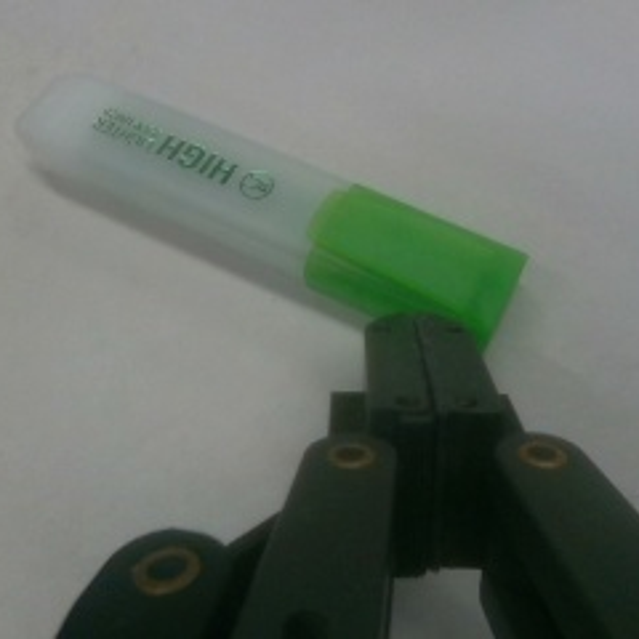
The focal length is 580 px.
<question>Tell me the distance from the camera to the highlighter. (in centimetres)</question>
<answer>11.8 cm</answer>
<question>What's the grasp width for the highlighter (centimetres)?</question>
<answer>2.3 cm</answer>
